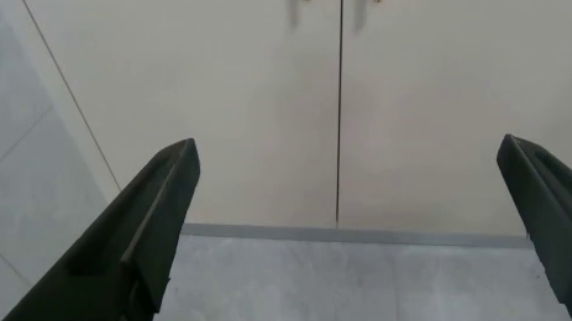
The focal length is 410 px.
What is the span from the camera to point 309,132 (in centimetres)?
63.3

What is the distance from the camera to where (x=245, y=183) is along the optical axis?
0.728 m

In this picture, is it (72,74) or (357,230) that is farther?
(357,230)

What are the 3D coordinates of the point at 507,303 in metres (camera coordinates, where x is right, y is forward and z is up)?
(0.442, 0.758, -0.285)

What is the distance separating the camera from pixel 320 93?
580mm

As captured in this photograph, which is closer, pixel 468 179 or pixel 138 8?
pixel 138 8

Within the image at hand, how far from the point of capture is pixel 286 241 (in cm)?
91.3

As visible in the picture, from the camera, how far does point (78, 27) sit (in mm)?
561

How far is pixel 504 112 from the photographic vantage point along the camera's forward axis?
566 mm

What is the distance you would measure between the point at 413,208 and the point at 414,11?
0.373 metres

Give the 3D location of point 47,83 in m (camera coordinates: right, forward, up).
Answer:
(-0.356, 0.635, 0.116)

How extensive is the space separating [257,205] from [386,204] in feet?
0.788

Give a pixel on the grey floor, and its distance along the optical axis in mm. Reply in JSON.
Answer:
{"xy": [346, 300], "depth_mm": 796}

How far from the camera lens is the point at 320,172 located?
2.261 ft

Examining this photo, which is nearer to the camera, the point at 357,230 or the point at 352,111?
the point at 352,111

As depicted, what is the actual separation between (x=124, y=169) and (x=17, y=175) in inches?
6.70

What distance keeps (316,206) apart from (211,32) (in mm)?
365

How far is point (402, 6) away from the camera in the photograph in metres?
0.482
